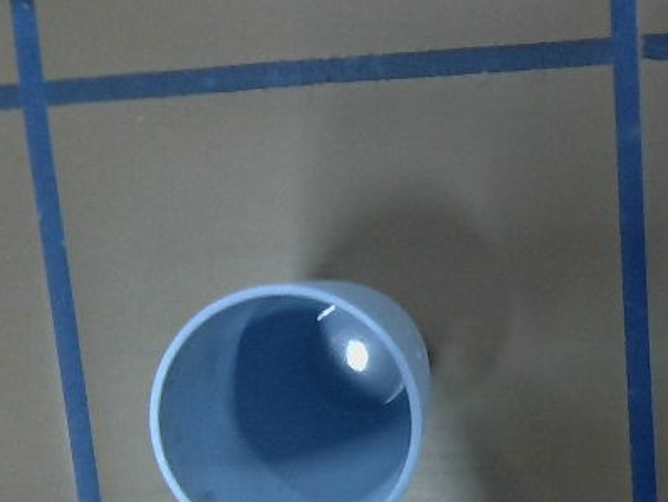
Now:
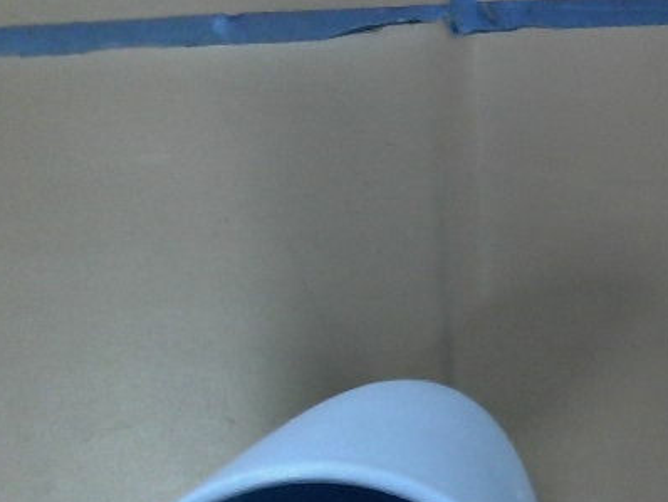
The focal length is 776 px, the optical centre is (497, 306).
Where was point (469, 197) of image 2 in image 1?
out of view
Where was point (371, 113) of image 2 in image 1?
out of view
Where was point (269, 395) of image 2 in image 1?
out of view
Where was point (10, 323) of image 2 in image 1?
out of view
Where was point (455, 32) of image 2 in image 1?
out of view
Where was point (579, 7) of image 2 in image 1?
out of view
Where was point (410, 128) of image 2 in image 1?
out of view
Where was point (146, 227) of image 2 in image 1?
out of view
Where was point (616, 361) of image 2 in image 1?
out of view
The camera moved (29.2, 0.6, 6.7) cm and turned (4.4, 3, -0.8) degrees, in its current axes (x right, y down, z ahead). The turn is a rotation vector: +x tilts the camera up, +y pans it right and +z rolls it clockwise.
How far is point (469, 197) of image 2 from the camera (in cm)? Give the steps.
In image 1: out of view, so can't triangulate
Depth by eye ≈ 25.3 cm
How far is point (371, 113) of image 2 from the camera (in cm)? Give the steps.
In image 1: out of view, so can't triangulate
Depth by eye ≈ 25.1 cm
